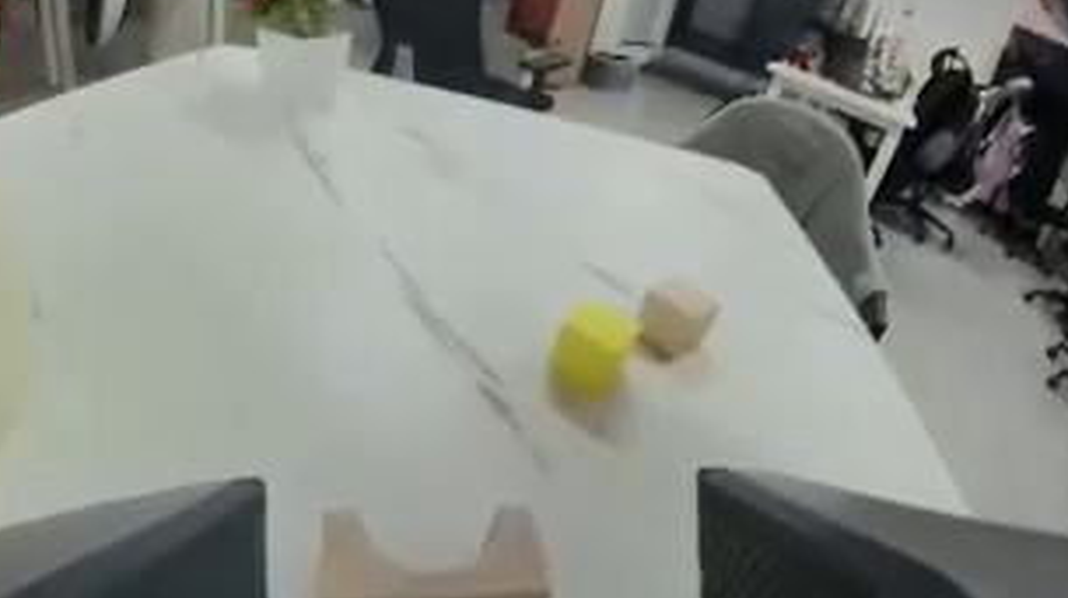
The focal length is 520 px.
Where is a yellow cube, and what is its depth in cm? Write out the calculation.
Position in the image: (597, 337)
Endpoints: (574, 391), (608, 310)
Apparent size = sqrt((608 - 574)**2 + (391 - 310)**2) = 88 px
Real size ~ 4.1 cm
Distance from the camera = focal length * real size / apparent size = 520 * 4.1 / 88 = 24.2 cm
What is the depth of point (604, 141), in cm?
56.7
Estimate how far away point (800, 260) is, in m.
0.404
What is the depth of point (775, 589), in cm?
6.9
